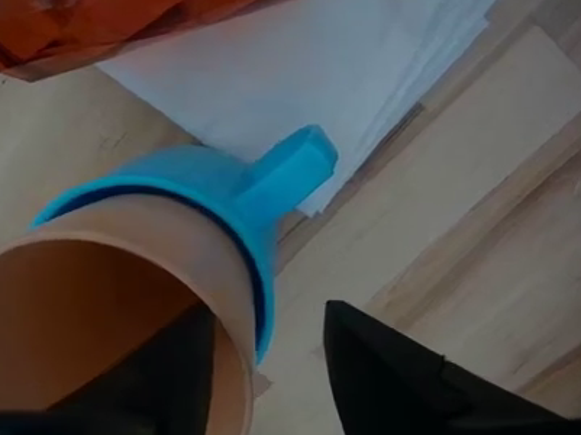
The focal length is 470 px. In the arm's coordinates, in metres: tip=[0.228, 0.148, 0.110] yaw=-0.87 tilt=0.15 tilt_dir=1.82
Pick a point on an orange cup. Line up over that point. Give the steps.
Orange cup: at (94, 335)
Spot straight below the gripper: (292, 210)
Error right in the image ≈ -0.066 m
Error up in the image ≈ -0.028 m
Image right, in the arm's axes = (cos(yaw), sin(yaw)) = (cos(-0.87), sin(-0.87)) = (0.645, -0.764)
Image up, in the arm's axes = (-sin(yaw), cos(yaw)) = (0.764, 0.645)
Move = error right × image right + error up × image up = -0.066 × (0.645, -0.764) + (-0.028) × (0.764, 0.645) = (-0.064, 0.032) m
Goal = tip + move = (0.228, 0.148) + (-0.064, 0.032) = (0.164, 0.180) m
Distance to move = √((-0.064)² + 0.032²) = 0.072 m
Lined up already (within 0.02 m)? 0.072 ≥ 0.02, so no
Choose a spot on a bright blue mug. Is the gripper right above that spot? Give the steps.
Bright blue mug: at (205, 197)
Spot straight below the gripper: (292, 210)
Error right in the image ≈ -0.025 m
Error up in the image ≈ 0.023 m
Image right, in the arm's axes = (cos(yaw), sin(yaw)) = (cos(-0.87), sin(-0.87)) = (0.645, -0.764)
Image up, in the arm's axes = (-sin(yaw), cos(yaw)) = (0.764, 0.645)
Move = error right × image right + error up × image up = -0.025 × (0.645, -0.764) + 0.023 × (0.764, 0.645) = (0.001, 0.034) m
Goal = tip + move = (0.228, 0.148) + (0.001, 0.034) = (0.229, 0.182) m
Distance to move = √(0.001² + 0.034²) = 0.034 m
Lined up (within 0.02 m)? 0.034 ≥ 0.02, so no
